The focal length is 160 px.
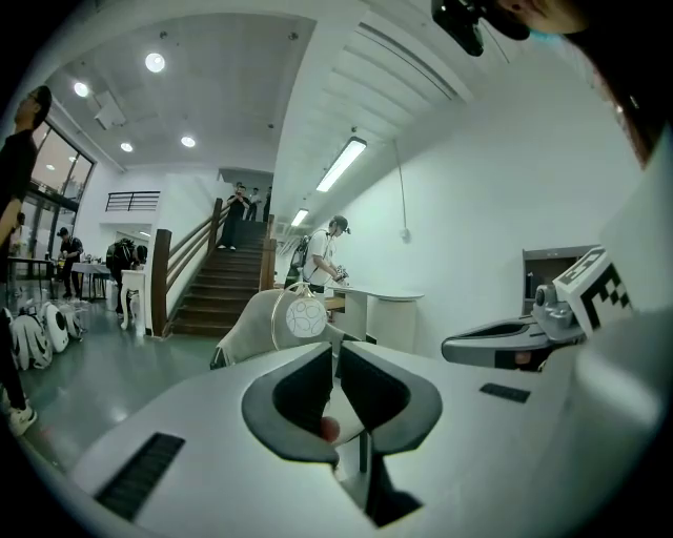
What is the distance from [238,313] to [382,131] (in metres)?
3.024

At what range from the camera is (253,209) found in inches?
154.76

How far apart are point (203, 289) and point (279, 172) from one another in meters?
2.195

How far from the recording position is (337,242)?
2997mm

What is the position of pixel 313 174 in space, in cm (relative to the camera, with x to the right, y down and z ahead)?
(-34.7, -155.1, 249.0)

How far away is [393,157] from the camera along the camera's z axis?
1.673 metres

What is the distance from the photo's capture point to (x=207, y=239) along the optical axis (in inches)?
114.80

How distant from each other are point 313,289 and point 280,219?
324.7 cm

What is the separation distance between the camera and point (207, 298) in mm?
1970

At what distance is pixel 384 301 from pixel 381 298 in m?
0.035

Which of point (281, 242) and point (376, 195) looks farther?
point (281, 242)

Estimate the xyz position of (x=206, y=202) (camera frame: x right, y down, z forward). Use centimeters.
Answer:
(-264.2, -131.7, 265.1)

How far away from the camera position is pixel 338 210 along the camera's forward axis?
3060mm

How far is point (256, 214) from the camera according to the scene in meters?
4.187

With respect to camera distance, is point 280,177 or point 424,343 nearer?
point 424,343

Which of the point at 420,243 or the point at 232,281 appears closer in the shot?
the point at 420,243

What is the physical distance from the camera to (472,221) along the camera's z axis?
0.922 m

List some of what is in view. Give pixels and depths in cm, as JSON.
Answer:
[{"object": "lamp", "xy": [306, 319], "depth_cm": 44.1}]
